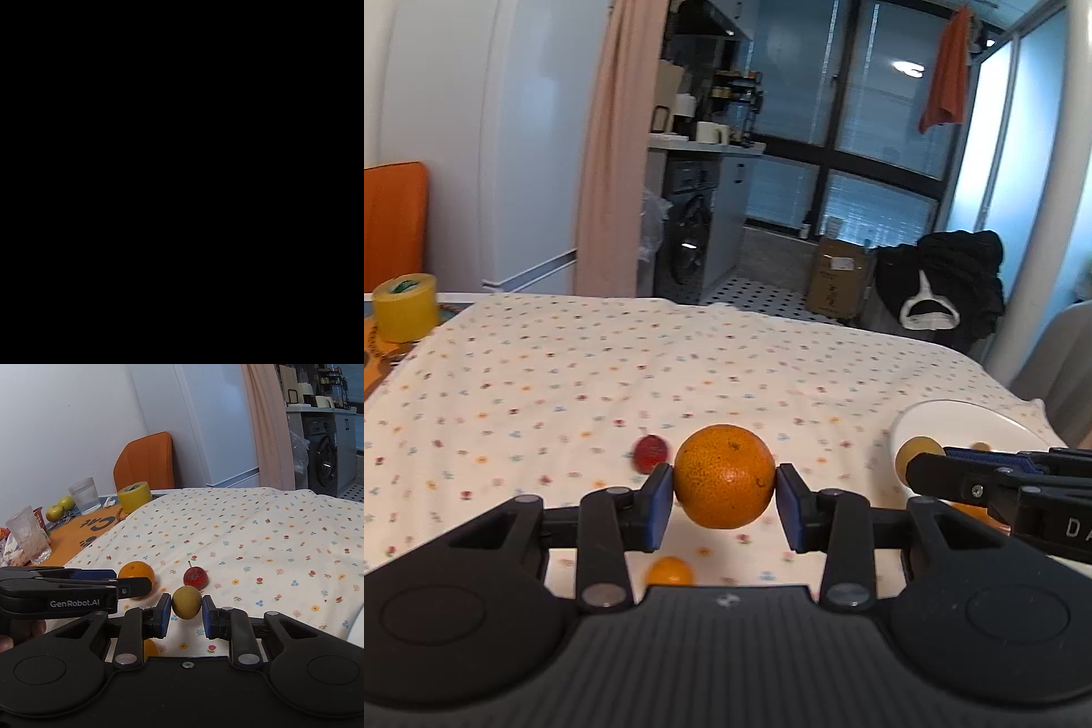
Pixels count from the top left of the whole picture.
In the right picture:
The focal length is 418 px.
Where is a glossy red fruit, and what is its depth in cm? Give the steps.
Location: (650, 452)
Edges: (632, 464), (666, 441)
Size in the image = sqrt((666 - 632)^2 + (464 - 441)^2) = 41 px
Actual size ≈ 2.7 cm
Distance = focal length * actual size / size in the image = 418 * 2.7 / 41 = 27.5 cm
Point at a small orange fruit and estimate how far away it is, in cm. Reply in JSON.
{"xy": [669, 572], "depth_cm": 18.7}
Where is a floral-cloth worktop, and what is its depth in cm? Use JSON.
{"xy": [563, 381], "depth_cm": 33.4}
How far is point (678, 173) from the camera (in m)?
1.52
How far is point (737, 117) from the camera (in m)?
2.38
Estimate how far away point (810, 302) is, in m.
2.51
